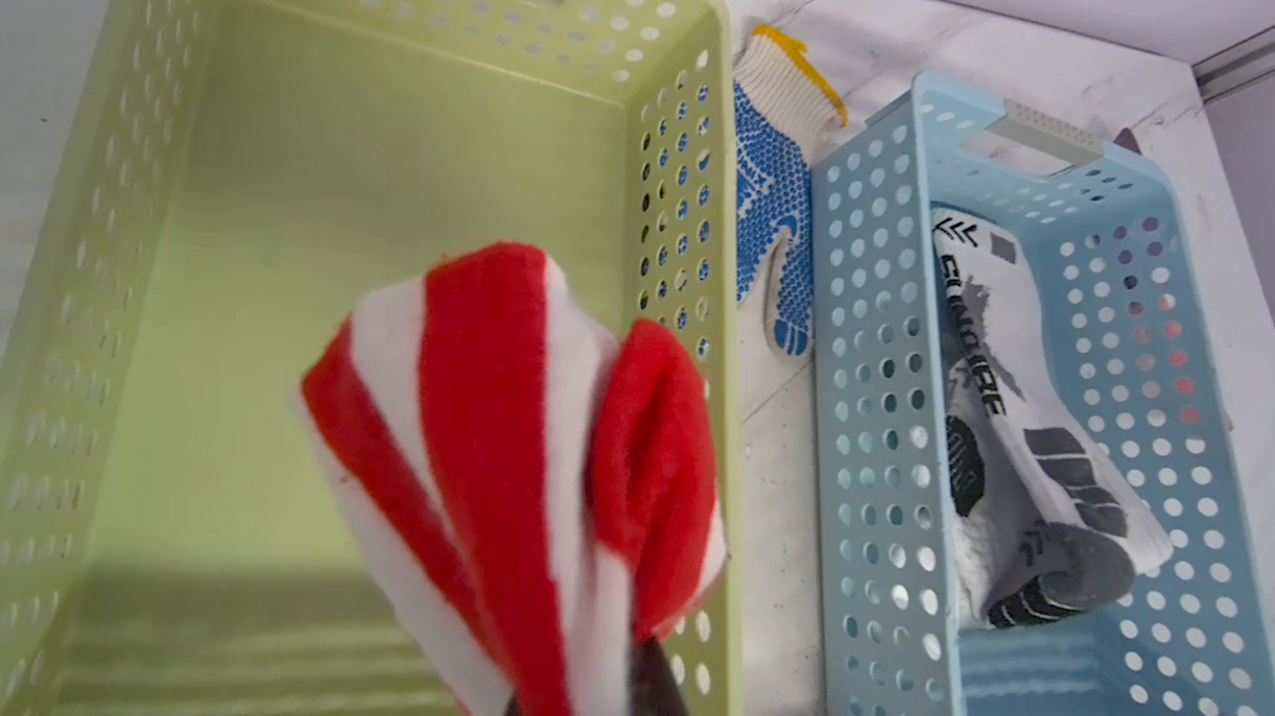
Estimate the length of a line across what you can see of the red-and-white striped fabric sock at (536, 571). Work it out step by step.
Actual size: about 4.2 cm
Opposite edges: (420, 644), (715, 462)
Apparent size = sqrt((715 - 420)^2 + (644 - 462)^2) = 347 px
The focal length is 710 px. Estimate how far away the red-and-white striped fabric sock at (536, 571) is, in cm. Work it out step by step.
Distance = focal length * actual size / apparent size = 710 * 4.2 / 347 = 8.6 cm
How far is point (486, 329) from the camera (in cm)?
9.0
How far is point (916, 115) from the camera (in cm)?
32.2
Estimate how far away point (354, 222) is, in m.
0.291
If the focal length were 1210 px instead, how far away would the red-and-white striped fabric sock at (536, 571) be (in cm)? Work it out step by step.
Distance = focal length * actual size / apparent size = 1210 * 4.2 / 347 = 14.6 cm
